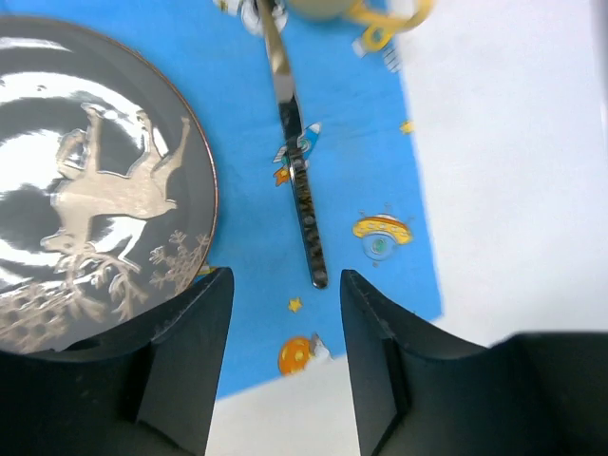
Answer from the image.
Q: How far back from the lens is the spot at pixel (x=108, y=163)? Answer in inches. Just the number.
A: 10.1
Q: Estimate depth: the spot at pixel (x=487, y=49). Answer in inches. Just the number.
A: 13.9
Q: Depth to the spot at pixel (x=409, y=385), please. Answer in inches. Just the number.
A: 2.6
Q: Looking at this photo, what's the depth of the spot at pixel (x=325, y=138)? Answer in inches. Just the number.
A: 12.2
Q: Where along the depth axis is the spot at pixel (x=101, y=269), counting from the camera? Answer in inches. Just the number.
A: 10.1
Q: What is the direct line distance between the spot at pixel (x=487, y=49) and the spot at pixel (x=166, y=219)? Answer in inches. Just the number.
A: 13.2
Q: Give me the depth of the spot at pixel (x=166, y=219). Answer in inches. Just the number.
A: 10.5
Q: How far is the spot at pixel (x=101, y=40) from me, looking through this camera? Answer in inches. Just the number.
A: 9.4
